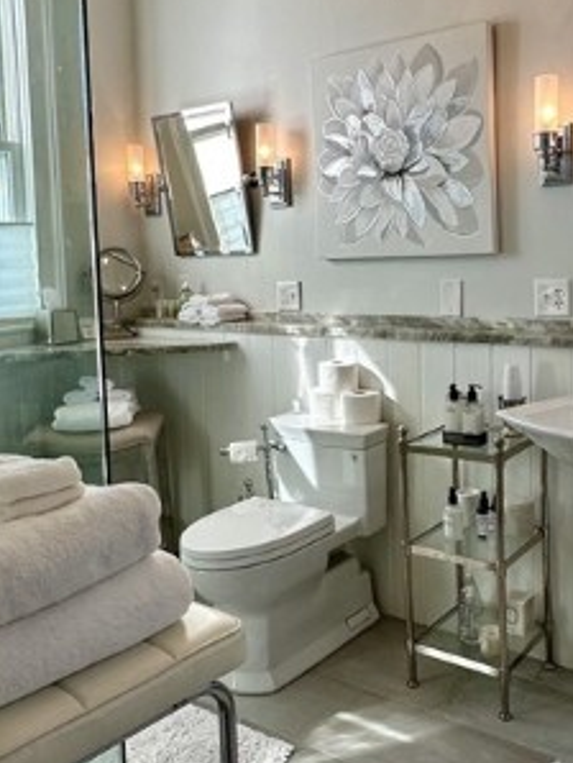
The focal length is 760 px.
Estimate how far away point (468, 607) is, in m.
2.38
